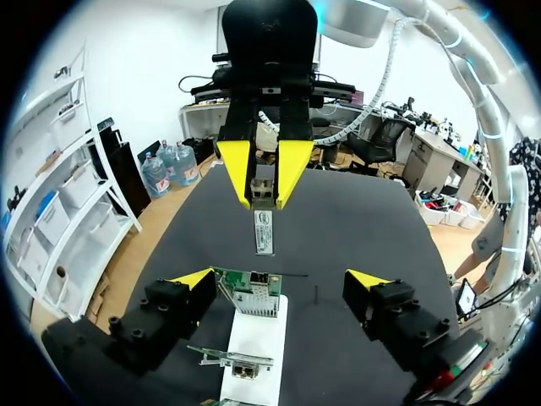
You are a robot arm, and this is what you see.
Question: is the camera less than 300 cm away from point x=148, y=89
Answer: yes

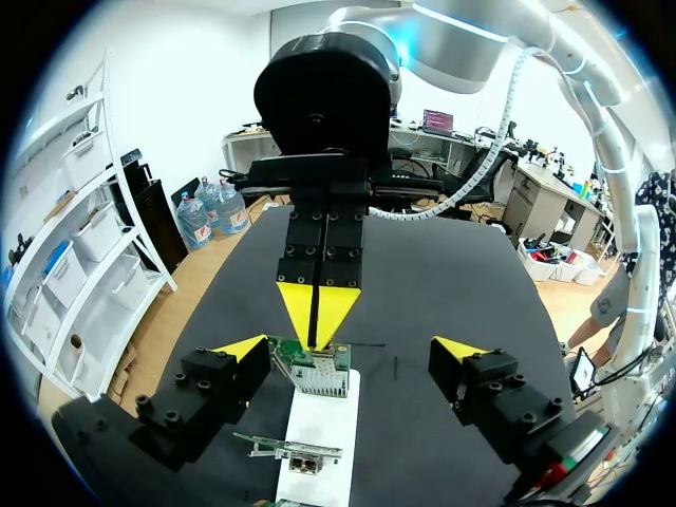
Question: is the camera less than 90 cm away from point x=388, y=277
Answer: yes

